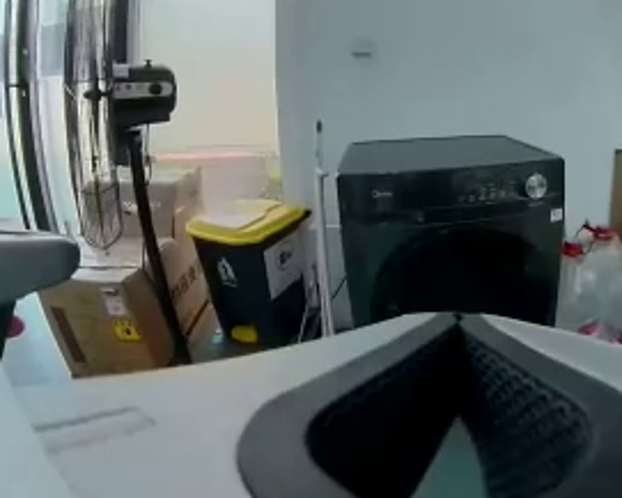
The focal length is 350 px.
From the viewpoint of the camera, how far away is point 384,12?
4.000ft

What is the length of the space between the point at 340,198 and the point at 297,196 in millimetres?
802

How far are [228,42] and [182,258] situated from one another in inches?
40.99

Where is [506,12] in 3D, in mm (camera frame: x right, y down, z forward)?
(786, -1025, 1101)

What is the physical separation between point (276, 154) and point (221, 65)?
21.21 inches

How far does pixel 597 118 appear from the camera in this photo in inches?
47.88

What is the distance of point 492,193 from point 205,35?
5.421ft

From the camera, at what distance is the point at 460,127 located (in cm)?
136.4

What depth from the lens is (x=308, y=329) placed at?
65.60 inches

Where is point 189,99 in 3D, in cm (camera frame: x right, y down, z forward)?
(-68.4, -73.2, 182.5)

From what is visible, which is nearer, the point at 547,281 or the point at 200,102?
the point at 547,281

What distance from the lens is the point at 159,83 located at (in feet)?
2.88

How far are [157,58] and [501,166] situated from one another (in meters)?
1.85

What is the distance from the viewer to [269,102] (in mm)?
1719

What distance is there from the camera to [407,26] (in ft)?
4.02

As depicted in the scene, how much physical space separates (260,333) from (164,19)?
1.61 metres

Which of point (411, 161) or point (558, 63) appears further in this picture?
point (558, 63)

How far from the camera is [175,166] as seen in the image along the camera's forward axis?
1903 millimetres

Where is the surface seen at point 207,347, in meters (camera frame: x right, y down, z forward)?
(-0.467, 0.440, 1.692)

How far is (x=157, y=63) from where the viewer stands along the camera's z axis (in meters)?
1.77

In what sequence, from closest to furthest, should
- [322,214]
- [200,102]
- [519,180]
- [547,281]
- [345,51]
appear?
[519,180] → [547,281] → [322,214] → [345,51] → [200,102]

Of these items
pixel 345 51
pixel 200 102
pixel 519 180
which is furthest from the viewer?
pixel 200 102

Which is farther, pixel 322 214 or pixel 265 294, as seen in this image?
pixel 265 294
